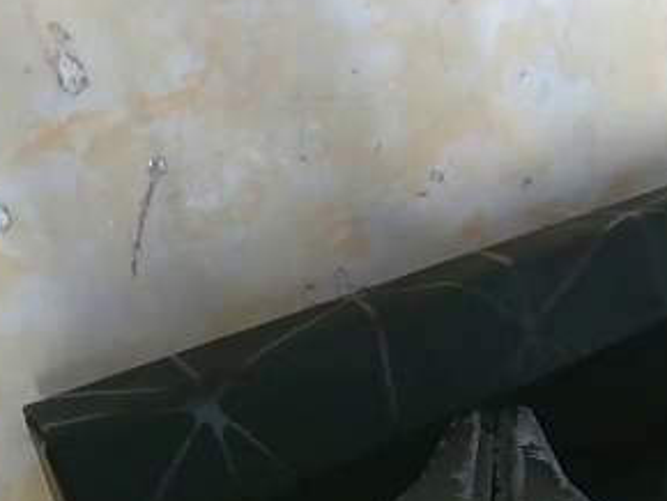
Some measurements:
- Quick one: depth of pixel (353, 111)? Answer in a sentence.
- Seen from the camera, pixel (353, 111) lies at a depth of 16.8 cm.
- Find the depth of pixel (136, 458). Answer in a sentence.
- Pixel (136, 458) appears at a camera distance of 11.9 cm.
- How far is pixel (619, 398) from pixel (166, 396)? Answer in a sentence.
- Measured point to point, pixel (619, 398) and pixel (166, 396) are 10.4 cm apart.
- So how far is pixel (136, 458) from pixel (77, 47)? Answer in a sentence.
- The distance separating pixel (136, 458) and pixel (77, 47) is roughly 6.5 cm.
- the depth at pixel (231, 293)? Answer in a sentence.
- The camera sees pixel (231, 293) at a depth of 15.9 cm.
